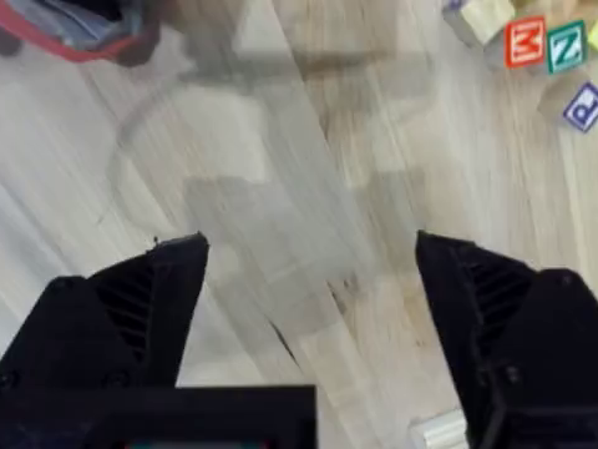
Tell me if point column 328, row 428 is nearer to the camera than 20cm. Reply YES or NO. NO.
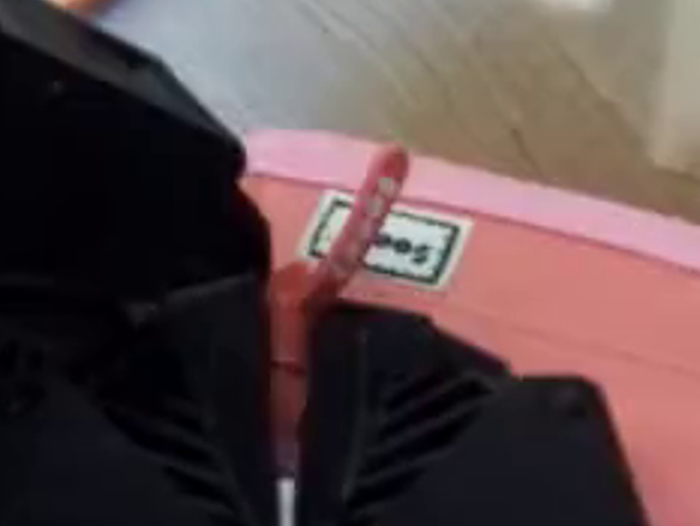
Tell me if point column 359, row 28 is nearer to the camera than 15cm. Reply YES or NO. NO.
